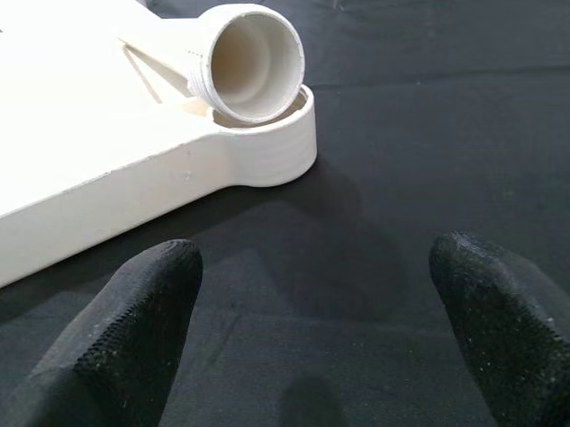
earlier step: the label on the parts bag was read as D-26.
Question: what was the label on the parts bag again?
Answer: D-26

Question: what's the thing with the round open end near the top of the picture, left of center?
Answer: a hollow white tube

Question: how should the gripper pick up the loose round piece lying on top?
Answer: grip its sides gently, don't crush the rim

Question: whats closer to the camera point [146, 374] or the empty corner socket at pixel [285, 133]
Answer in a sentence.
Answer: Comparing point [146, 374] and the empty corner socket at pixel [285, 133], the smaller distance from the camera belongs to point [146, 374].

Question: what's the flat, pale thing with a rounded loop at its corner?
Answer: it looks like a white plastic panel, maybe a small tabletop.

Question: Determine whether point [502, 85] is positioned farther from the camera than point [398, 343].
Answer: Yes.

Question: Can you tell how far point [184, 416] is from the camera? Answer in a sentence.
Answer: The distance from the camera to point [184, 416] is 0.150 meters.

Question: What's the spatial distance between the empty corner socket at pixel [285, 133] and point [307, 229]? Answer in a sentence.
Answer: The segment joining the empty corner socket at pixel [285, 133] and point [307, 229] has a length of 0.057 meters.

